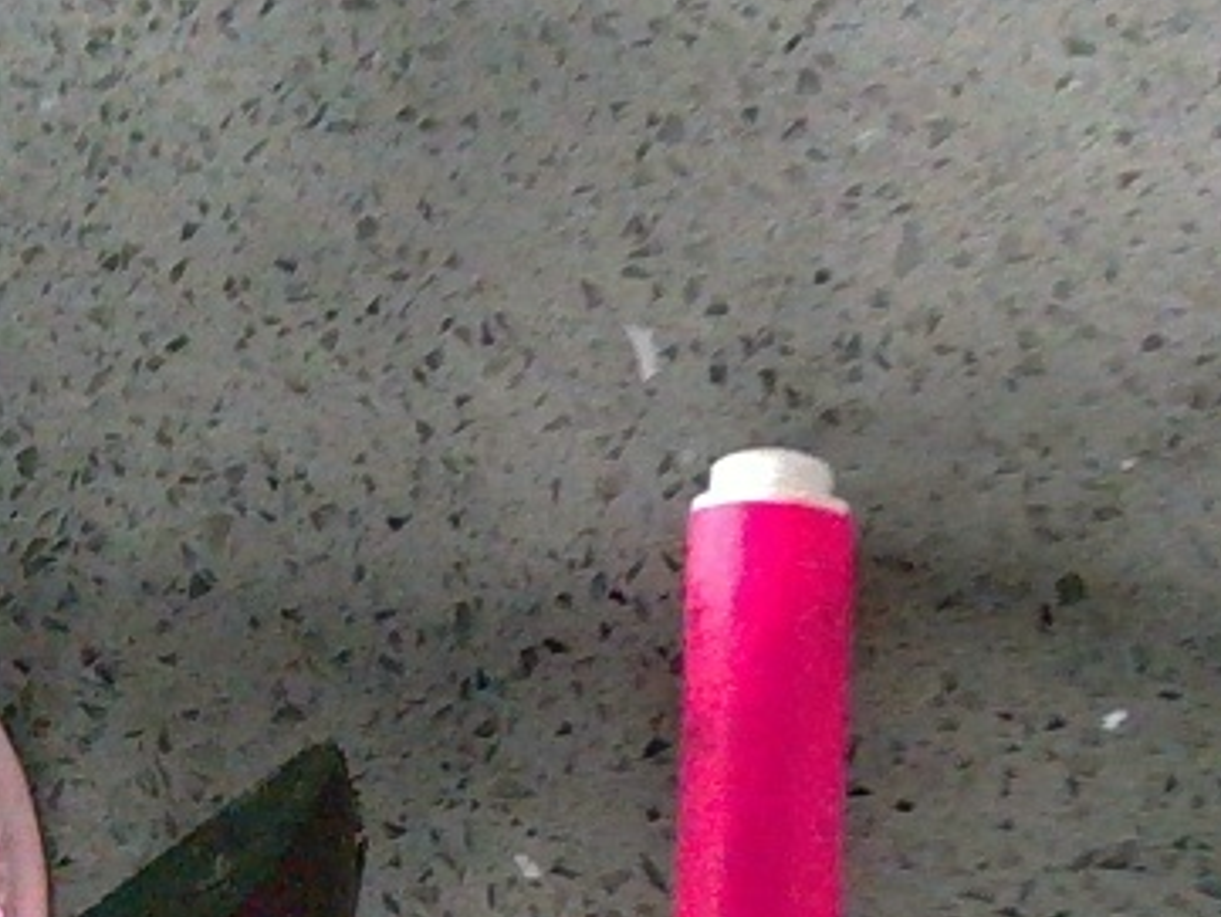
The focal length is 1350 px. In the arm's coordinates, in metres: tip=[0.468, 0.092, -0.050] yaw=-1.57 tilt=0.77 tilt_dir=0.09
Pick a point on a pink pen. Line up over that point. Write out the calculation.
Pink pen: at (769, 556)
Spot straight below the gripper: (887, 800)
Gap right in the image ≈ -0.011 m
Gap up in the image ≈ 0.022 m
Image right, in the arm's axes = (cos(yaw), sin(yaw)) = (cos(-1.57), sin(-1.57)) = (0.001, -1.000)
Image up, in the arm's axes = (-sin(yaw), cos(yaw)) = (1.000, 0.001)
Move = gap right · image right + gap up · image up = -0.011 · (0.001, -1.000) + 0.022 · (1.000, 0.001) = (0.022, 0.011) m
Target = tip + move = (0.468, 0.092) + (0.022, 0.011) = (0.490, 0.103) m
Distance to move = √(0.022² + 0.011²) = 0.025 m
Lined up to begin with (within 0.02 m)? 0.025 ≥ 0.02, so no
